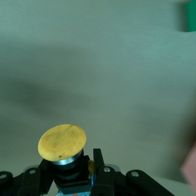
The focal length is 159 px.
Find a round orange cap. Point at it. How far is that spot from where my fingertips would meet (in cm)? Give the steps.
Where the fingertips would meet: pixel (74, 156), depth ≈ 16.4 cm
Round orange cap: pixel (62, 142), depth ≈ 12.5 cm
Ahead = object depth - fingertip depth = 12.5 - 16.4 = -3.9 cm
Right of the fingertips ≈ -0.7 cm
Down from the fingertips ≈ -2.5 cm
Straight-line distance = √(ahead² + right² + down²) = √((-3.9)² + (-0.7)² + (-2.5)²) = 4.7 cm
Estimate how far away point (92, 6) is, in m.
0.290
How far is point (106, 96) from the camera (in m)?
0.343
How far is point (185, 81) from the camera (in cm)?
32.1
